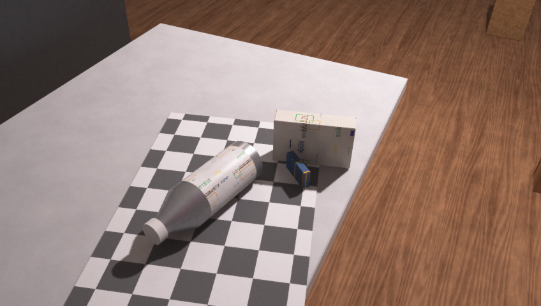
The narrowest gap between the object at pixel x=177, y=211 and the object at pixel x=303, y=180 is 5 centimeters.
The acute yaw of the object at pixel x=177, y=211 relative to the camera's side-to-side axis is 54 deg.
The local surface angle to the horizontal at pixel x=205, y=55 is 0 deg.
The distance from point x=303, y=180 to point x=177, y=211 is 19 centimeters.
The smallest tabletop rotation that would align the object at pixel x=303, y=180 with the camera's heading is 26 deg.
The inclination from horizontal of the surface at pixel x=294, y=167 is 89 deg.
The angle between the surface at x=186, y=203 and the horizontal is 40 deg.
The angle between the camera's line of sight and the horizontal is 38 deg.
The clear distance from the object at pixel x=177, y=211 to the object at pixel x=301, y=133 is 5 centimeters.
